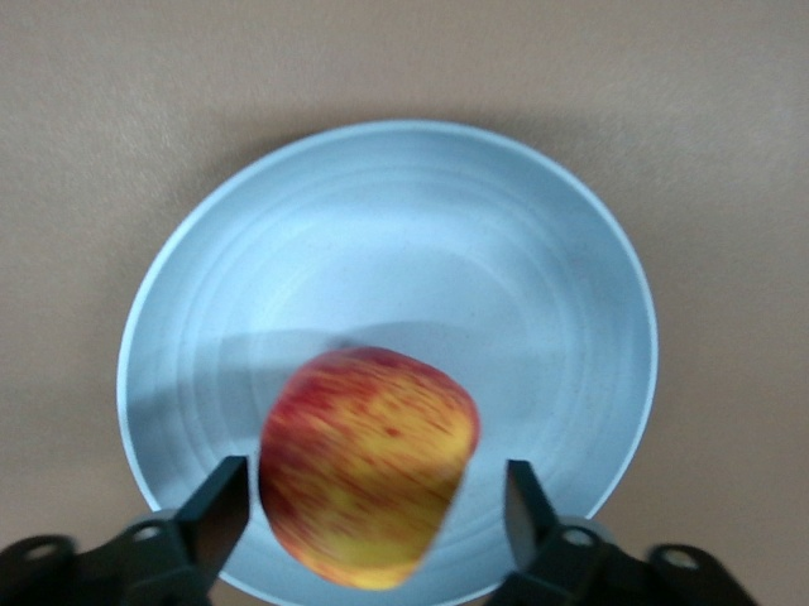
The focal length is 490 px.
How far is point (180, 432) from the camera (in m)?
0.181
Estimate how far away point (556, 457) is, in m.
0.219
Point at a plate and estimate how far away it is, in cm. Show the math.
Position in the image: (436, 243)
Edges: (119, 363), (655, 363)
Size in the image = 655 - 119 = 536 px
Real size ≈ 19.3 cm
Depth = focal length × real size / size in the image = 490 × 19.3 / 536 = 17.6 cm
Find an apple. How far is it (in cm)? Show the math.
Position in the image: (369, 434)
Edges: (309, 568), (406, 356)
Size in the image = √((406 - 309)² + (568 - 356)²) = 233 px
Real size ≈ 7.1 cm
Depth = focal length × real size / size in the image = 490 × 7.1 / 233 = 14.9 cm
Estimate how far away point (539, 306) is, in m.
0.200
